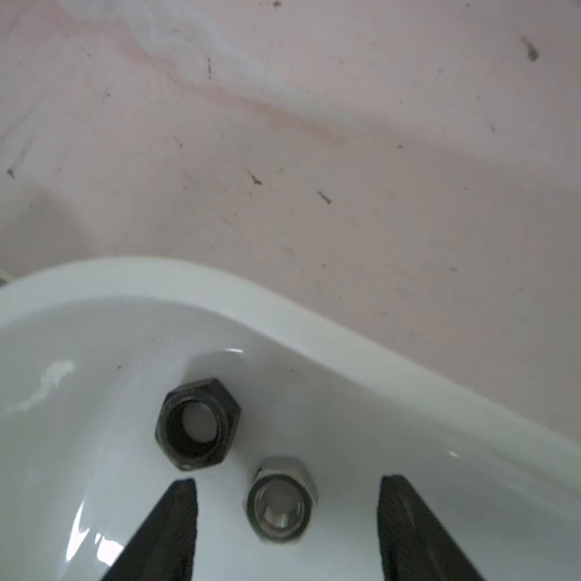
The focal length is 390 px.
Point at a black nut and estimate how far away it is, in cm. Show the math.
Position in the image: (199, 414)
Endpoints: (160, 412), (233, 435)
Span in the image = √((233 − 160)² + (435 − 412)²) = 77 px
Real span ≈ 2.1 cm
Distance = focal length × real span ÷ span in the image = 390 × 2.1 ÷ 77 = 10.6 cm
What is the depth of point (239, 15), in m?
0.127
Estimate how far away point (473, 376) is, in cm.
11.3
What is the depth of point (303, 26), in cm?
12.5
